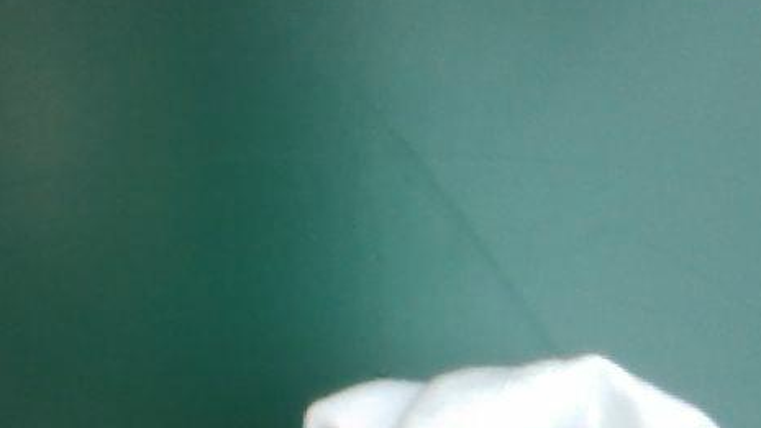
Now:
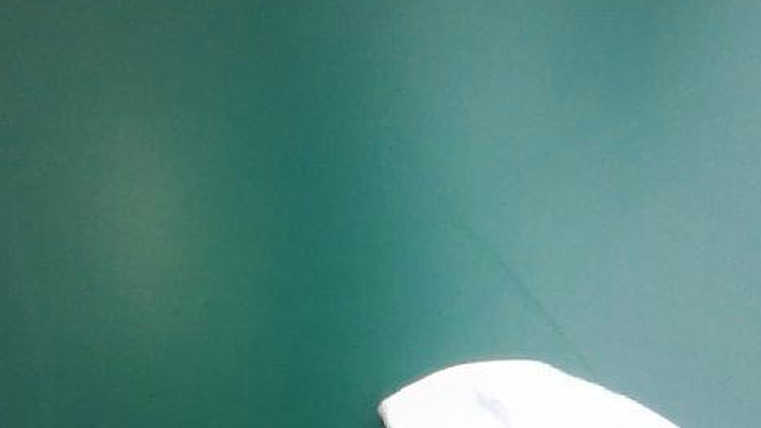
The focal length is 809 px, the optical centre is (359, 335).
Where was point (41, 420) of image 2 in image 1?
out of view
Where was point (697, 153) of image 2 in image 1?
out of view
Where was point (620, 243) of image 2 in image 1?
[562, 96]
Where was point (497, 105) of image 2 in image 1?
out of view
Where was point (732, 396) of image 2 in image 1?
[732, 358]
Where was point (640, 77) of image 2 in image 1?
out of view
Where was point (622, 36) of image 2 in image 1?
out of view
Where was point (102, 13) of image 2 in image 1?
out of view
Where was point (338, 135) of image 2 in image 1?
out of view
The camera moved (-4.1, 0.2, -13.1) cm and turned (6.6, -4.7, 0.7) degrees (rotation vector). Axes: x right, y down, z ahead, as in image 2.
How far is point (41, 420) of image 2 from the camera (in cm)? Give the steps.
Match in image 1: out of view, so can't triangulate
Estimated depth ~ 34.3 cm
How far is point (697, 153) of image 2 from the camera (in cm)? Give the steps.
Match in image 1: out of view, so can't triangulate
Estimated depth ~ 32.7 cm
